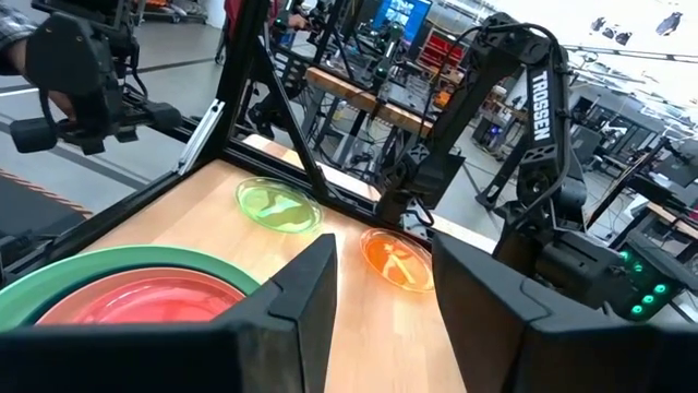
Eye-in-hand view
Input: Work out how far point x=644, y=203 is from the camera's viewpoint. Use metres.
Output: 3.421 m
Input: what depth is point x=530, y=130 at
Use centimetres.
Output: 46.2 cm
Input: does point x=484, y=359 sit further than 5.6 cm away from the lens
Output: yes
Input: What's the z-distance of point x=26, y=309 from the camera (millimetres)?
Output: 278 mm
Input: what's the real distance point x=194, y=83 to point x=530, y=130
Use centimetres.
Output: 357.6 cm
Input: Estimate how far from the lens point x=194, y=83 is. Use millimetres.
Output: 3421 mm
